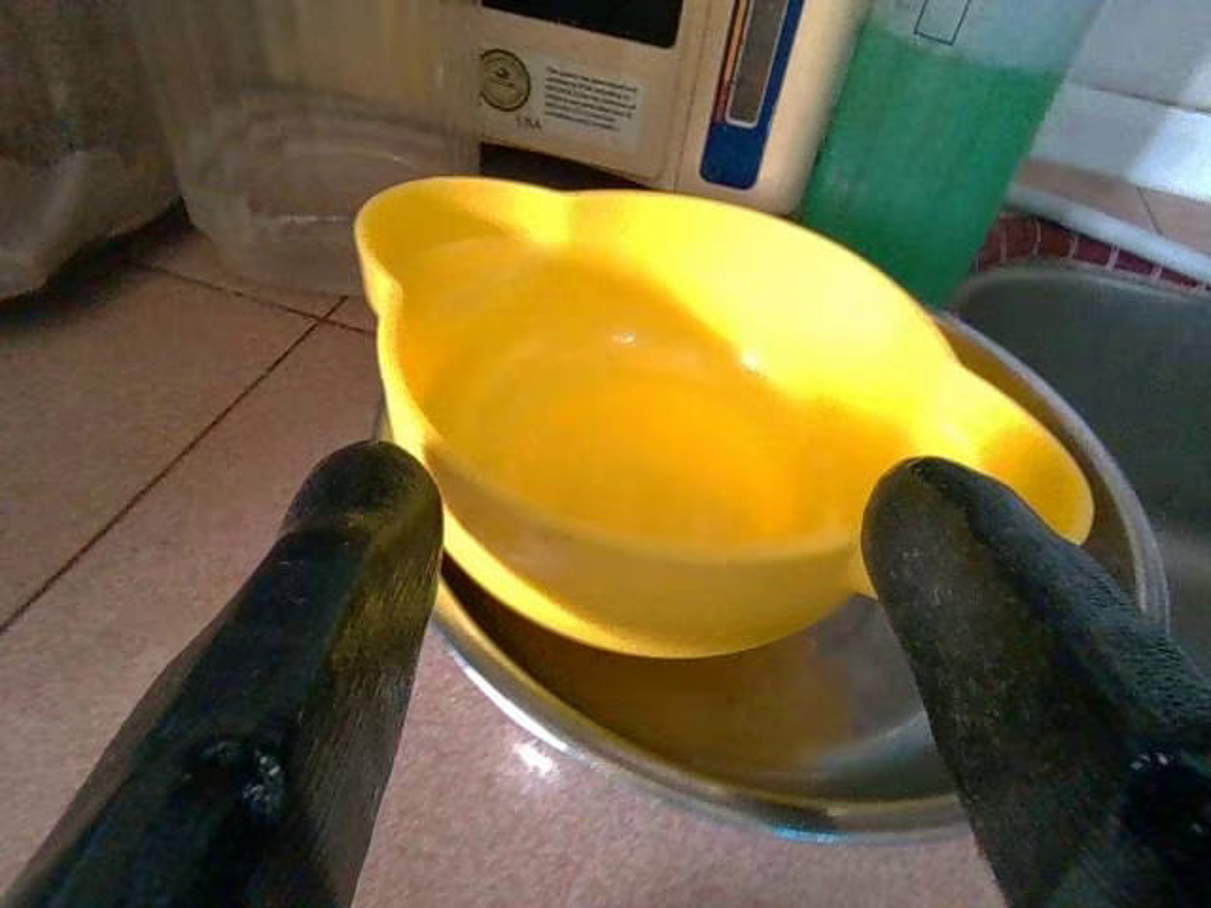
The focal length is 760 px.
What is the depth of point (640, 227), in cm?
18.6
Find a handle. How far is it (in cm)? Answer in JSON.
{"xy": [241, 736], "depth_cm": 5.6}
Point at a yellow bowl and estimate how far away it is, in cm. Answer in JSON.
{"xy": [653, 392], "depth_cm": 19.3}
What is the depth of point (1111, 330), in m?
0.337
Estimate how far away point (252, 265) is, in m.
0.228
